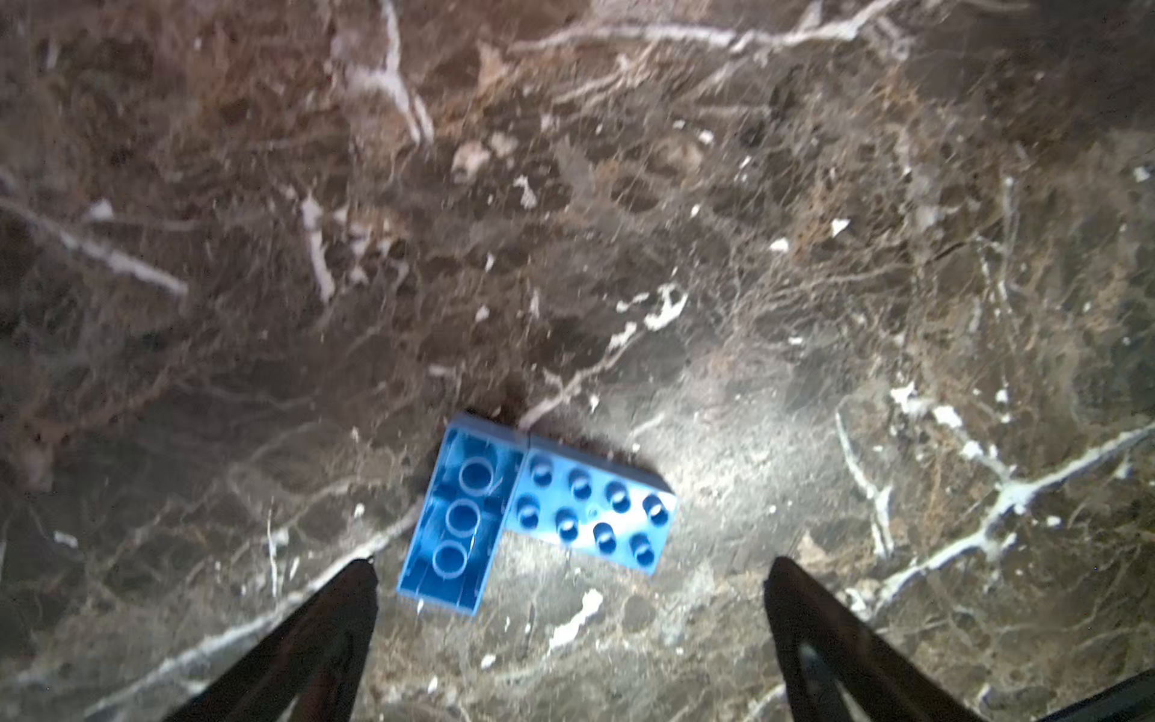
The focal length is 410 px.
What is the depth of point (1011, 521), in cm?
19.6
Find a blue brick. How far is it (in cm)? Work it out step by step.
Location: (591, 505)
Endpoints: (517, 481), (669, 529)
Apparent span = sqrt((669 - 517)^2 + (529 - 481)^2) = 159 px
Actual span ≈ 6.2 cm
Distance from the camera = focal length * actual span / apparent span = 410 * 6.2 / 159 = 16.0 cm
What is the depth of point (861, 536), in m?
0.19
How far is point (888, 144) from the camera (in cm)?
17.9
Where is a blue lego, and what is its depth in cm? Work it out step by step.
Location: (483, 449)
Endpoints: (425, 501), (502, 525)
Apparent span = sqrt((502 - 425)^2 + (525 - 501)^2) = 81 px
Actual span ≈ 3.1 cm
Distance from the camera = focal length * actual span / apparent span = 410 * 3.1 / 81 = 15.7 cm
